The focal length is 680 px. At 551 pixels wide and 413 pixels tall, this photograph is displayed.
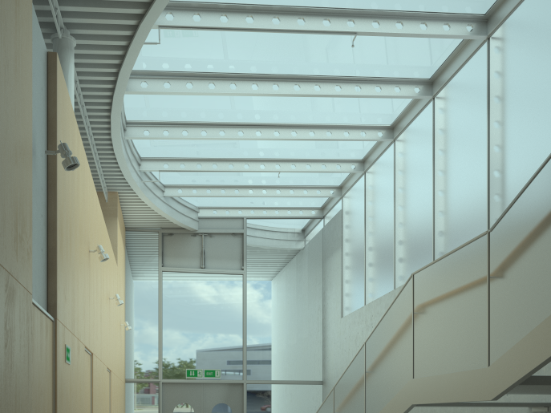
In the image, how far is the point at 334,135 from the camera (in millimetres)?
12348

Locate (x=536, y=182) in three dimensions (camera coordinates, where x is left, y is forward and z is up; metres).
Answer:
(-1.68, 4.59, 0.15)

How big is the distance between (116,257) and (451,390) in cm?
907

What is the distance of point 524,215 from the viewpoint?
468cm

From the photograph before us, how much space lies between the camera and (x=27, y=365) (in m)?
4.04

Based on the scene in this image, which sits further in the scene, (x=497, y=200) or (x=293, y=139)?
(x=293, y=139)

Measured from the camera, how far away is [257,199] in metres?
16.4

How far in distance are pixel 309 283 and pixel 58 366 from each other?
11.9 m

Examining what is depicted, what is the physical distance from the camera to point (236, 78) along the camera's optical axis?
1041 centimetres

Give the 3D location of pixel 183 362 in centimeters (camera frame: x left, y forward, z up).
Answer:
(218, 1577, -354)

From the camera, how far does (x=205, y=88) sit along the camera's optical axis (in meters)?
10.3

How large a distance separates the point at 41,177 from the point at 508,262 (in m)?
3.42

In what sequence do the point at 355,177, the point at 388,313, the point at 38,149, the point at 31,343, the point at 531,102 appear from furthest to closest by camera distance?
1. the point at 355,177
2. the point at 531,102
3. the point at 388,313
4. the point at 38,149
5. the point at 31,343

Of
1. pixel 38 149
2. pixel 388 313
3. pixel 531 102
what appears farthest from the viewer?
pixel 531 102

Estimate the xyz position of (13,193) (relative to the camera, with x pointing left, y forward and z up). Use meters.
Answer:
(1.42, 3.92, 0.05)

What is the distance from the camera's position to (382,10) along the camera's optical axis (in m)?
9.00

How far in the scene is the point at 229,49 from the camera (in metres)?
9.67

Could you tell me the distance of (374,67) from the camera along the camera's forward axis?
1040 cm

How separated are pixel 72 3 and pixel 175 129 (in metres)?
4.39

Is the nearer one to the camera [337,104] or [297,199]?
[337,104]

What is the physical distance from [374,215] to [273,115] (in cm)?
282

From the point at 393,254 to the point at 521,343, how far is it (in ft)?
24.9
